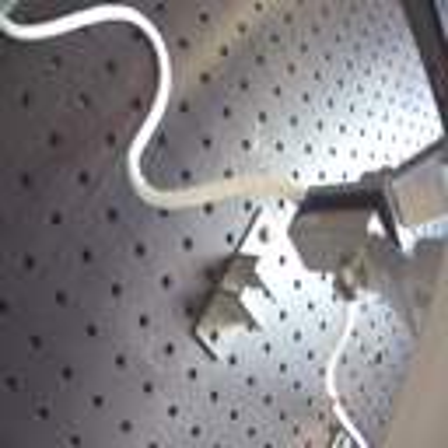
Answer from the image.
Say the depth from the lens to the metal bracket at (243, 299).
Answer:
23.8 cm
